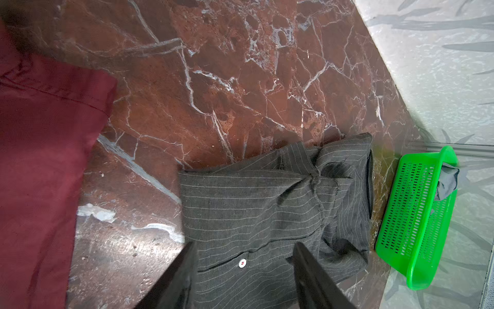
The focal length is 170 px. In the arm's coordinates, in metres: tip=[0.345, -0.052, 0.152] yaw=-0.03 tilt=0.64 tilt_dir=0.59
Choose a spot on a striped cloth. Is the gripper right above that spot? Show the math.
Striped cloth: at (227, 197)
Where the gripper would land: (189, 192)
Error right in the image ≈ 0.040 m
Error up in the image ≈ -0.010 m
Image right, in the arm's axes = (cos(yaw), sin(yaw)) = (cos(-0.03), sin(-0.03)) = (1.000, -0.030)
Image up, in the arm's axes = (-sin(yaw), cos(yaw)) = (0.030, 1.000)
Move = error right × image right + error up × image up = 0.040 × (1.000, -0.030) + (-0.010) × (0.030, 1.000) = (0.040, -0.011) m
Goal = tip + move = (0.345, -0.052) + (0.040, -0.011) = (0.385, -0.063) m
Distance to move = √(0.040² + (-0.011)²) = 0.041 m
Lined up (within 0.02 m)? 0.041 ≥ 0.02, so no
